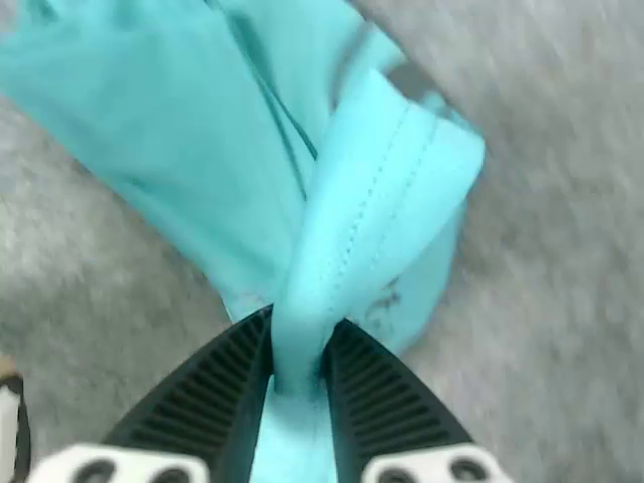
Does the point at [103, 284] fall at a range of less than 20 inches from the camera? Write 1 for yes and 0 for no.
1
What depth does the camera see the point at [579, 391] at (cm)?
23.4 centimeters.
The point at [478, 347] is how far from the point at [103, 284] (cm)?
18.6 centimeters.
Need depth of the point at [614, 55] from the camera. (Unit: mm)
193 millimeters.
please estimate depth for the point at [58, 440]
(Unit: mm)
239 millimeters.
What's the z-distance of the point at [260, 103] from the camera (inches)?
7.2 inches.
